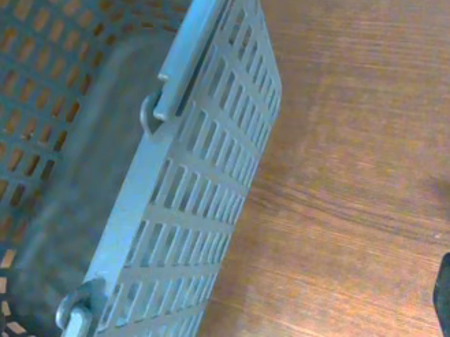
Operator: Are my fingertips within 70 centimetres of the grey basket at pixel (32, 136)?
[A] Yes
[B] No
Robot: A
